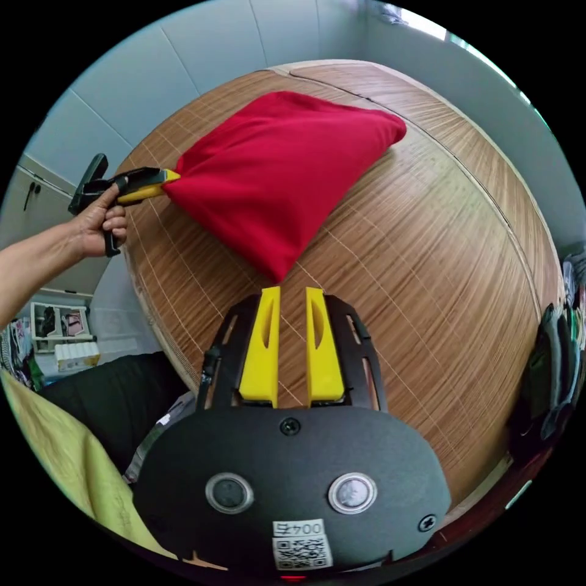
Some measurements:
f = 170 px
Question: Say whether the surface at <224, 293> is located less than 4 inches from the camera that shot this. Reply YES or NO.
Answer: NO

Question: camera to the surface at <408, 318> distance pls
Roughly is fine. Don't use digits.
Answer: seven inches

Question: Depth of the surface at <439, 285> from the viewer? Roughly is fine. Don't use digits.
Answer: seven inches

